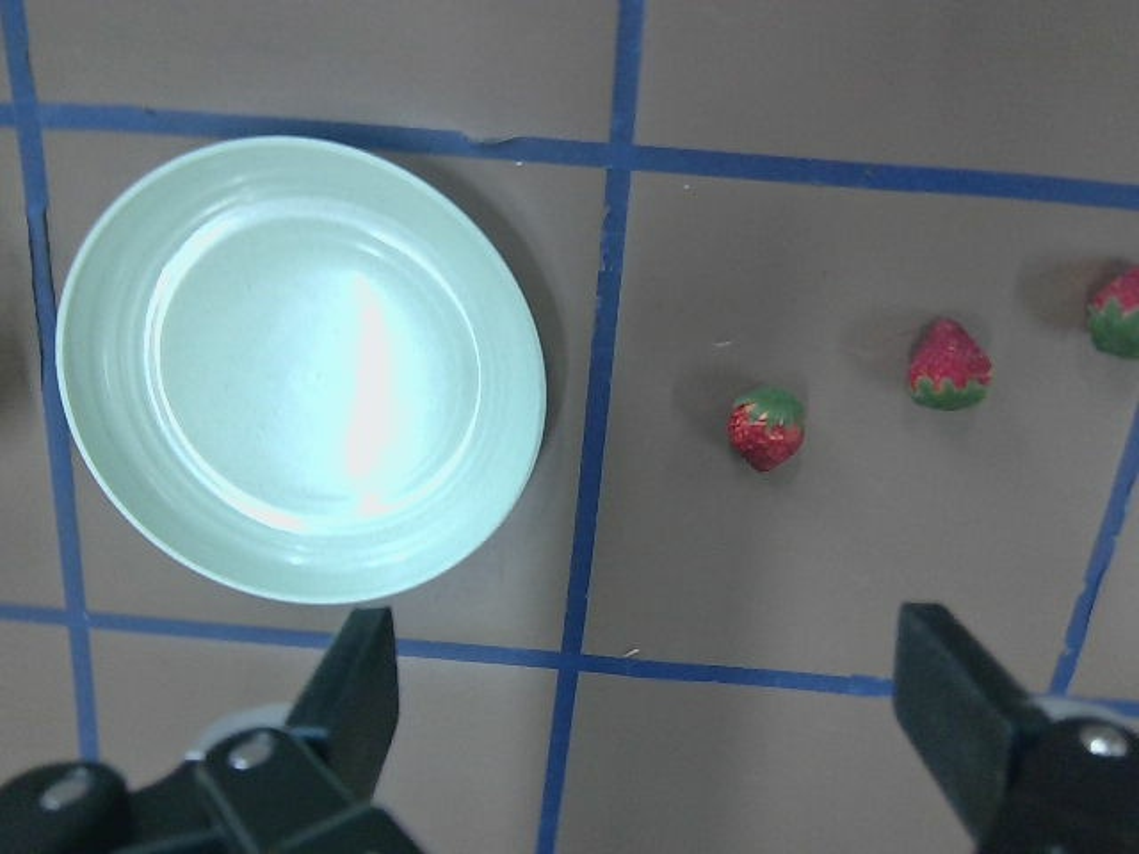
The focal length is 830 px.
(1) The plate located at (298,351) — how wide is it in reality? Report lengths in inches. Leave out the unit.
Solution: 7.7
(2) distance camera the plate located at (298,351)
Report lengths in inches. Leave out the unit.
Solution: 13.9
